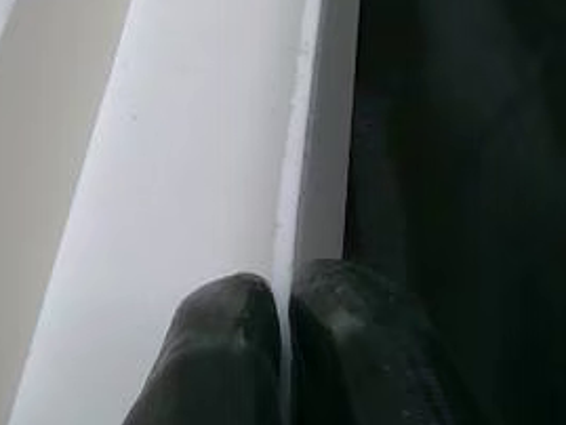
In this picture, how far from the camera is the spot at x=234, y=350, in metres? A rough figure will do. 0.07
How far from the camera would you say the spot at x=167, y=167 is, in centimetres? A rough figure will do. 15
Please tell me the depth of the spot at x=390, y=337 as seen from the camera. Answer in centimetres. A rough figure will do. 7
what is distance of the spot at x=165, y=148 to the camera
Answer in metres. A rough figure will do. 0.15
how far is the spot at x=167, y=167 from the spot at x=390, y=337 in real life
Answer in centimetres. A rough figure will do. 8
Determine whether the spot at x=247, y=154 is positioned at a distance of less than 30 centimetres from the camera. Yes.
